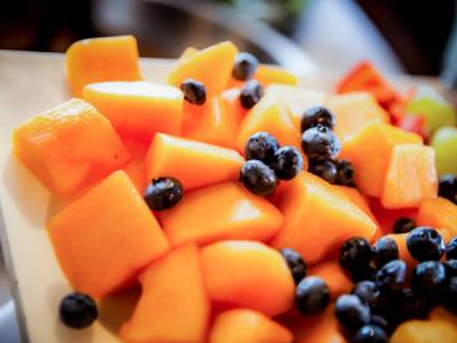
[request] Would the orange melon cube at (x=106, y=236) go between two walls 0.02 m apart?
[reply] no
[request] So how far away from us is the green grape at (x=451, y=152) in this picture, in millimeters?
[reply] approximately 383 mm
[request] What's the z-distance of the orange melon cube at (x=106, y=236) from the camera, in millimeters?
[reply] approximately 291 mm
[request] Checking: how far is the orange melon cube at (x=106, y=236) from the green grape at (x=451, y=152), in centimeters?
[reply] approximately 17.5 cm
